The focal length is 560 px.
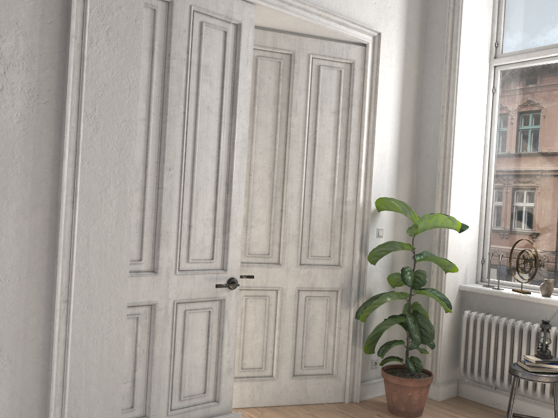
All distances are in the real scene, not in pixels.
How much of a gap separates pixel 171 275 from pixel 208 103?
1.08m

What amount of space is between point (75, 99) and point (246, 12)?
1.31 meters

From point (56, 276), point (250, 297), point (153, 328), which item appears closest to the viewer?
point (56, 276)

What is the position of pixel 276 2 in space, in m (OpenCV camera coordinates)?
(-0.02, -1.38, 3.74)

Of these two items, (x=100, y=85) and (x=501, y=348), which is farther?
(x=501, y=348)

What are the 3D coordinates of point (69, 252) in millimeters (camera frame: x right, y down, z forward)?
(-1089, 226, 2925)

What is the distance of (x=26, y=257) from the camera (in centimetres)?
279

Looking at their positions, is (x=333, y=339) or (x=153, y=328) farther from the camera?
(x=333, y=339)

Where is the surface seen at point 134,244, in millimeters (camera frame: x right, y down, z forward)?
(-828, 201, 3199)

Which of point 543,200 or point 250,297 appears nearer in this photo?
point 250,297

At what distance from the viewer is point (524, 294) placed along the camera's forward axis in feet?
14.0

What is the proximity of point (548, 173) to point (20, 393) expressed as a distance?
400 centimetres

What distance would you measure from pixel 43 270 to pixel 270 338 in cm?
187

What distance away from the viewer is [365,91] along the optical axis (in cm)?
434

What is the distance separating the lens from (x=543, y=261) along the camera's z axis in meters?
4.41

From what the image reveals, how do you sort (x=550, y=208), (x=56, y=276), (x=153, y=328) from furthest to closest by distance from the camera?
(x=550, y=208) → (x=153, y=328) → (x=56, y=276)

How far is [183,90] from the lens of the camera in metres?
3.35

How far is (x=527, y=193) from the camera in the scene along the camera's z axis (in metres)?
4.54

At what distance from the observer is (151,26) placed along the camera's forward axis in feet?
10.6

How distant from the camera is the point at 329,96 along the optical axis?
4.29m

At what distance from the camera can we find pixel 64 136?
2.84 m

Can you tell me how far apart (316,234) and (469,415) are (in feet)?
5.97

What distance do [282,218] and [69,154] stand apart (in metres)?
1.73
